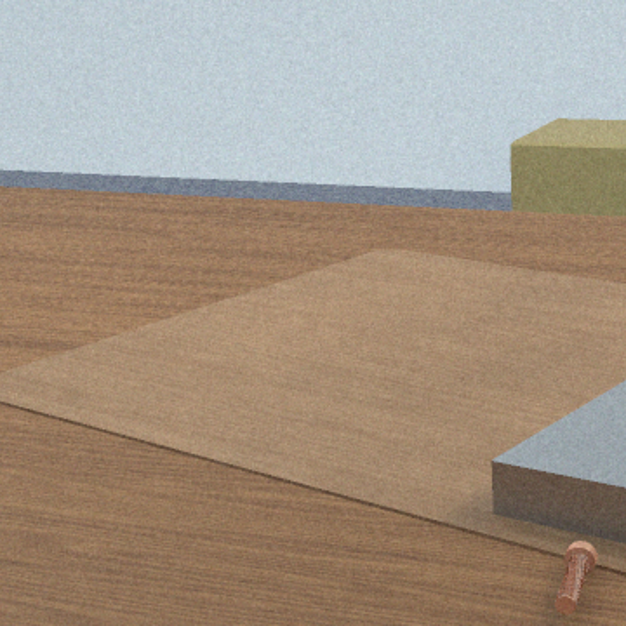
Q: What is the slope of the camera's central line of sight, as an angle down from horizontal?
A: about 16 degrees
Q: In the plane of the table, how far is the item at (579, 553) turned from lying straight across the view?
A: about 73 degrees
